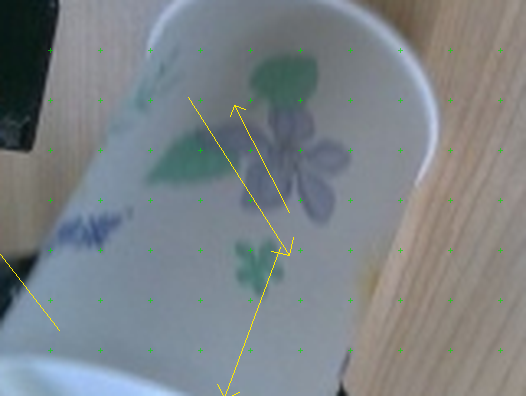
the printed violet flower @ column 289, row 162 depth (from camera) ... 11.0 cm
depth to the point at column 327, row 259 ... 10.9 cm
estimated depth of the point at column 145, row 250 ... 10.9 cm
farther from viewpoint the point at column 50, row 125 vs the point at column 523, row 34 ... The point at column 50, row 125
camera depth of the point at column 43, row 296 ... 11.4 cm
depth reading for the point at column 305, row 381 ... 10.9 cm
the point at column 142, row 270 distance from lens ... 10.8 cm
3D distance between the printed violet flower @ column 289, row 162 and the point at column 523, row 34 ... 10.3 cm
